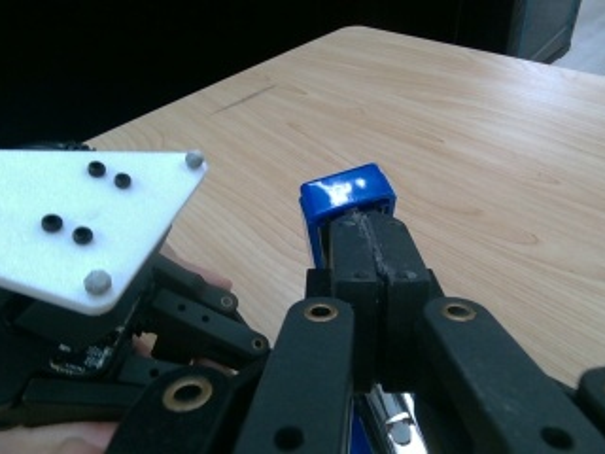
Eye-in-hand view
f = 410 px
**Report the depth value at the spot at (x=229, y=311). Measure in centimeters.**
17.1 centimeters

**Please identify which of the spot at (x=250, y=265) and the spot at (x=405, y=341) is nearest the camera.**
The spot at (x=405, y=341)

**What's the distance to the spot at (x=341, y=104) from the camera position? Measure in centimeters.**
42.3 centimeters

**How much distance lies between the spot at (x=250, y=265) and the spot at (x=416, y=227), point to point? Measure in centimeters.**
11.5 centimeters

**The spot at (x=416, y=227) is how far from the camera? Measure in centimeters.**
27.5 centimeters

**Depth of the spot at (x=511, y=261) from the viewer? Measure in centimeters.**
23.9 centimeters

